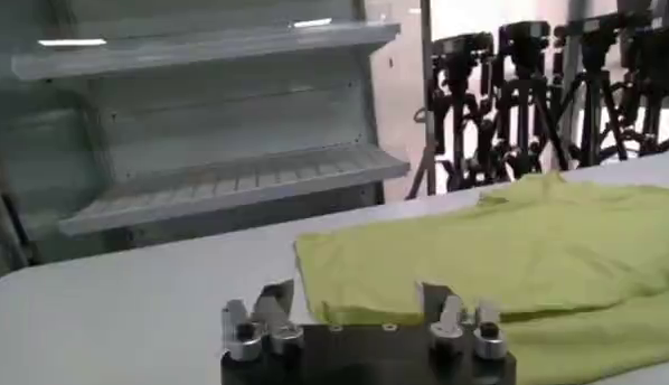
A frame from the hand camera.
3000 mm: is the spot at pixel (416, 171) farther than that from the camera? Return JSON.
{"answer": false}
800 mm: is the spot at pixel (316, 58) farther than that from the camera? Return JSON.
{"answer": true}
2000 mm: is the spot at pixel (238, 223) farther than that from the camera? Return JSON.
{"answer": false}
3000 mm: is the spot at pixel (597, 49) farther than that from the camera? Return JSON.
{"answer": false}
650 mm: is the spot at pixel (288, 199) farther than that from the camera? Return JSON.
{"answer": true}
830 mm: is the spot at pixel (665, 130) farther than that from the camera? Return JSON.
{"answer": true}
